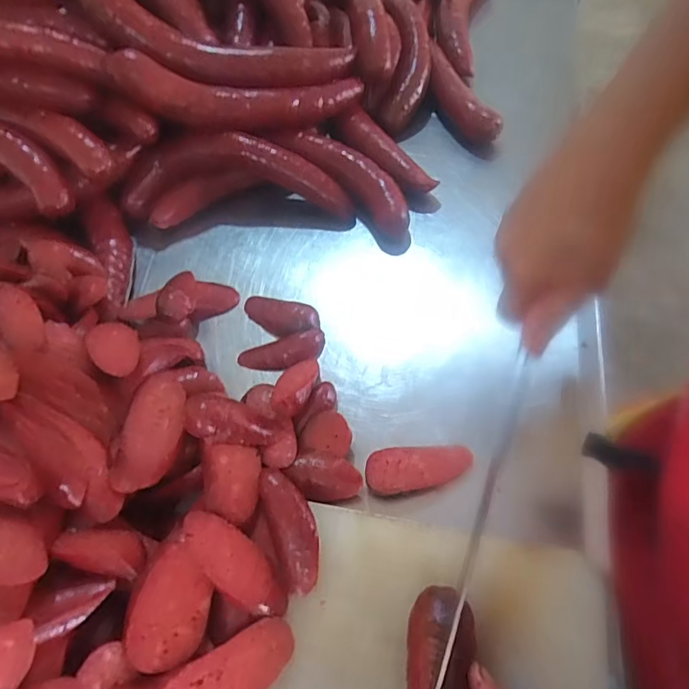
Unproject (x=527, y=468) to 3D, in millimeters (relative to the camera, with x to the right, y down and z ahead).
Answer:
(160, 108, 415)

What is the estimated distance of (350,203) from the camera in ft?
1.679

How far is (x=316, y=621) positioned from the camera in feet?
1.032

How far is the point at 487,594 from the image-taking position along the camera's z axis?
0.319m

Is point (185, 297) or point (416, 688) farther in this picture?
point (185, 297)

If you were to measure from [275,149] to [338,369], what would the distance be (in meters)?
0.246

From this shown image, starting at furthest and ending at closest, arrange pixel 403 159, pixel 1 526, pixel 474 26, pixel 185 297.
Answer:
pixel 474 26
pixel 403 159
pixel 185 297
pixel 1 526

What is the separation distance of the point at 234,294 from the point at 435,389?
22.1 centimetres

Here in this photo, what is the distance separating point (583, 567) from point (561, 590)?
2.2 centimetres

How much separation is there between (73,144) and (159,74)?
4.17 inches

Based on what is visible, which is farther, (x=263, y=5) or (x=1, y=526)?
(x=263, y=5)

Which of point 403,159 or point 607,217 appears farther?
point 403,159

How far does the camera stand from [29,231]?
0.529 metres

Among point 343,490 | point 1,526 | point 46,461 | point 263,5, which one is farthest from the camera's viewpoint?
point 263,5

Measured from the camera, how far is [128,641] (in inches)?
11.00

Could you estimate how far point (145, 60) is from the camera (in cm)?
47.2

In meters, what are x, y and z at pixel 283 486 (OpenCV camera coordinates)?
(-0.041, 0.097, 0.340)

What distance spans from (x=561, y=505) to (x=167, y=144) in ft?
1.683

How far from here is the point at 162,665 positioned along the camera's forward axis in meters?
0.282

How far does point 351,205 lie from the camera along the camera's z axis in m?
0.512

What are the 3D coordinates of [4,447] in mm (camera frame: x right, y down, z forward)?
(-198, 60, 306)

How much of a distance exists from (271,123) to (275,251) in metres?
0.139

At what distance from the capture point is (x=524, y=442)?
0.417 meters
